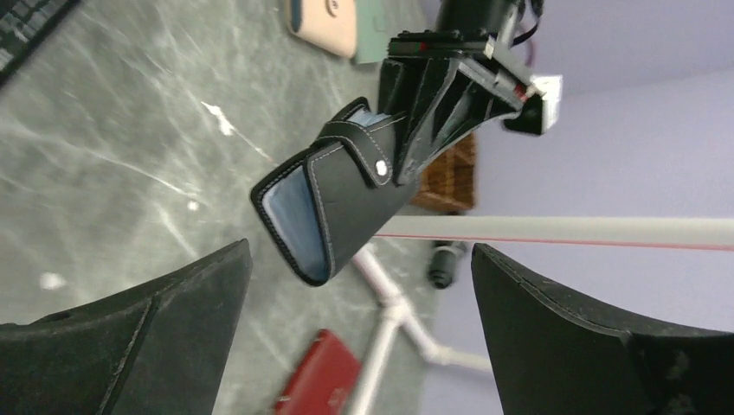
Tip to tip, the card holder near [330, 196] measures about 9.5 cm.
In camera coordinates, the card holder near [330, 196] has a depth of 19.2 cm.
